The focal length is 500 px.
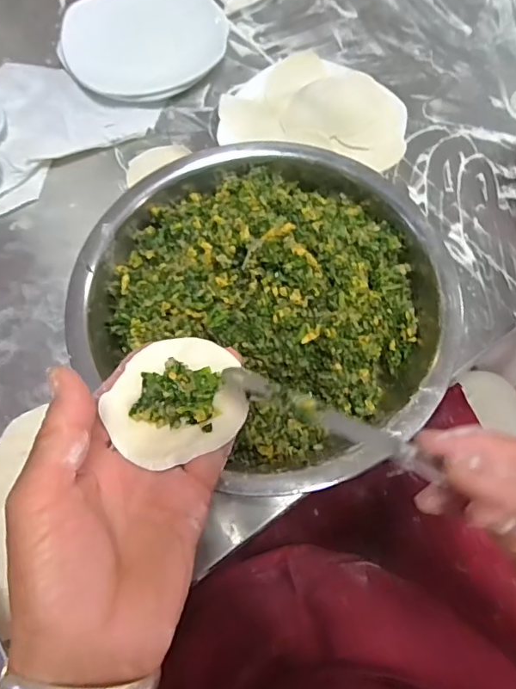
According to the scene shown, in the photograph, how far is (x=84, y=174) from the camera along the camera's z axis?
20.74 inches

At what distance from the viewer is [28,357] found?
1.465ft

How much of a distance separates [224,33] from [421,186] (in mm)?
298

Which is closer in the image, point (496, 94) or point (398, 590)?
point (398, 590)

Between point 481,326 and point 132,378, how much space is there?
0.328 metres

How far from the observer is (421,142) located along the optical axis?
1.748 ft

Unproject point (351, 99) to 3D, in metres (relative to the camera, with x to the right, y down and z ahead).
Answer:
(0.097, -0.254, 0.511)

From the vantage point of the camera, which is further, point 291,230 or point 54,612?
point 291,230

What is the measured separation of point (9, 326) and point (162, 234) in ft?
0.580

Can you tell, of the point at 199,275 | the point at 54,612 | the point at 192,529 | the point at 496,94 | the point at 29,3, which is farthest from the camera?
the point at 29,3

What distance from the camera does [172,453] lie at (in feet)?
0.822

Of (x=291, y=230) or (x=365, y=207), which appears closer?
(x=291, y=230)

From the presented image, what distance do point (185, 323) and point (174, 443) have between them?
5.11 inches

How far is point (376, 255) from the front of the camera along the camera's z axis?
39.5cm

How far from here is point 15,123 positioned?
0.540 m

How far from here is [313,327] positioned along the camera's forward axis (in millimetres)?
364

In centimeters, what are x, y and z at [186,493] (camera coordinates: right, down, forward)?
(-3.5, 7.1, 24.1)

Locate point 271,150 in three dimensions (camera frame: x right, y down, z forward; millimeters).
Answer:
(11, -166, 424)

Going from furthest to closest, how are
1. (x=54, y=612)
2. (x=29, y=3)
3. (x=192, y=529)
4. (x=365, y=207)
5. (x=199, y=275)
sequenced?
(x=29, y=3)
(x=365, y=207)
(x=199, y=275)
(x=192, y=529)
(x=54, y=612)

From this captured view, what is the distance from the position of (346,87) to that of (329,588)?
0.491m

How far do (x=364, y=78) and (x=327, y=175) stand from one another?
6.92 inches

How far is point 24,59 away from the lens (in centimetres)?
61.7

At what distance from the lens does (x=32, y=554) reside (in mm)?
185
